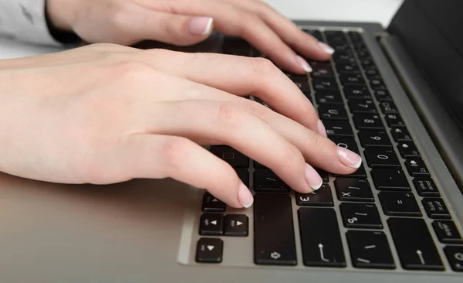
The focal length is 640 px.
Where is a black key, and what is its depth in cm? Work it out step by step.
Pixel: (273, 230)
Endpoints: (270, 193), (276, 264)
Span in pixels = sqrt((276 - 270)^2 + (264 - 193)^2) = 71 px
Actual span ≈ 2.8 cm
Depth = focal length * actual span / span in pixels = 640 * 2.8 / 71 = 25.2 cm
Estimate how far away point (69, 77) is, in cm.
28.7
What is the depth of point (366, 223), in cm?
25.9
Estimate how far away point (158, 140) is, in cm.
25.8
